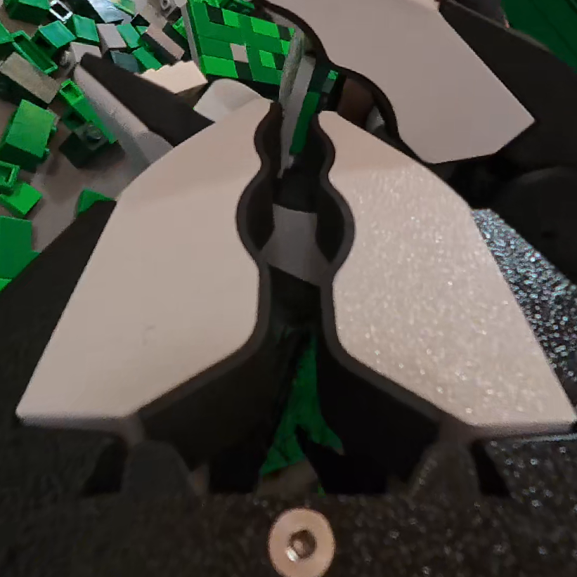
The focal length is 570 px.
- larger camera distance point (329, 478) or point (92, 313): Point (329, 478)
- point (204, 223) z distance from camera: 9.1 centimetres
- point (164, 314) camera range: 7.9 centimetres
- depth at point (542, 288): 8.2 centimetres
